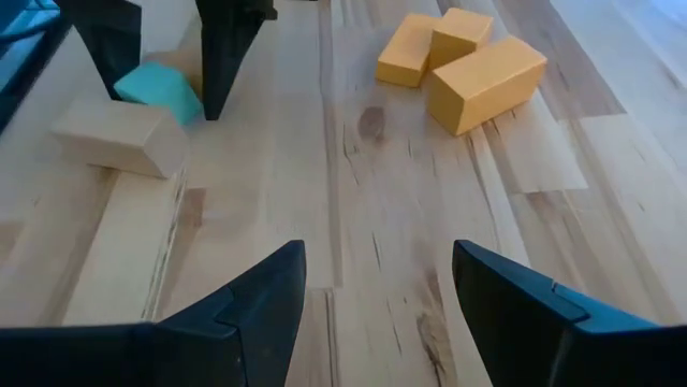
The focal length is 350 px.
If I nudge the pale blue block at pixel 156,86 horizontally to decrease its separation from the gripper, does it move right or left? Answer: right
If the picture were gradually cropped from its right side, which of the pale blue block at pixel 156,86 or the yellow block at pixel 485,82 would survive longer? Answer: the pale blue block
